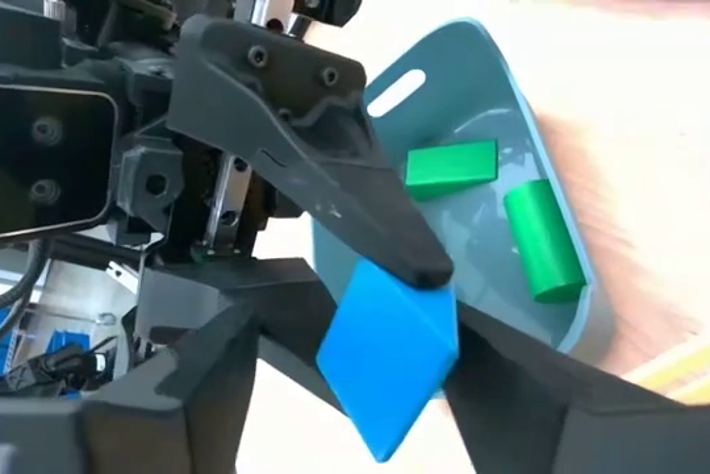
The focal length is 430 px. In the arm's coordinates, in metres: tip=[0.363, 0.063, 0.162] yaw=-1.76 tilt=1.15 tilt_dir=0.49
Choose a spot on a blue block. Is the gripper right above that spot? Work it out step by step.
Blue block: at (387, 356)
Going straight down, the gripper lands at: (616, 367)
Gap right in the picture: about 0.025 m, after correcting for the viewing angle (in raw pixels, the point is left of the landing spot)
Gap up in the picture: about -0.015 m, after correcting for the viewing angle (in raw pixels, the point is above the landing spot)
Picture right, in the arm's axes = (cos(yaw), sin(yaw)) = (cos(-1.76), sin(-1.76)) = (-0.188, -0.982)
Picture up, in the arm's axes = (-sin(yaw), cos(yaw)) = (0.982, -0.188)
Move = gap right * picture right + gap up * picture up = 0.025 * (-0.188, -0.982) + (-0.015) * (0.982, -0.188) = (-0.019, -0.022) m
Target = tip + move = (0.363, 0.063) + (-0.019, -0.022) = (0.344, 0.041) m
Distance to move = sqrt((-0.019)^2 + (-0.022)^2) = 0.029 m
Lined up (within 0.02 m)? 0.029 >= 0.02, so no
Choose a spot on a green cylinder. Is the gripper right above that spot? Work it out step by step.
Green cylinder: at (533, 212)
Going straight down, the gripper lands at: (616, 367)
Gap right in the picture: about -0.009 m
Gap up in the picture: about 0.078 m
Picture right, in the arm's axes = (cos(yaw), sin(yaw)) = (cos(-1.76), sin(-1.76)) = (-0.188, -0.982)
Picture up, in the arm's axes = (-sin(yaw), cos(yaw)) = (0.982, -0.188)
Move = gap right * picture right + gap up * picture up = -0.009 * (-0.188, -0.982) + 0.078 * (0.982, -0.188) = (0.078, -0.006) m
Target = tip + move = (0.363, 0.063) + (0.078, -0.006) = (0.441, 0.057) m
Distance to move = sqrt(0.078^2 + (-0.006)^2) = 0.078 m
Lined up (within 0.02 m)? 0.078 >= 0.02, so no
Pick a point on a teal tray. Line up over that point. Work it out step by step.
Teal tray: at (466, 105)
Going straight down, the gripper lands at: (616, 367)
Gap right in the picture: about -0.035 m
Gap up in the picture: about 0.172 m
Picture right, in the arm's axes = (cos(yaw), sin(yaw)) = (cos(-1.76), sin(-1.76)) = (-0.188, -0.982)
Picture up, in the arm's axes = (-sin(yaw), cos(yaw)) = (0.982, -0.188)
Move = gap right * picture right + gap up * picture up = -0.035 * (-0.188, -0.982) + 0.172 * (0.982, -0.188) = (0.175, 0.002) m
Target = tip + move = (0.363, 0.063) + (0.175, 0.002) = (0.538, 0.065) m
Distance to move = sqrt(0.175^2 + 0.002^2) = 0.175 m
Lined up before the move (within 0.02 m)? 0.175 >= 0.02, so no
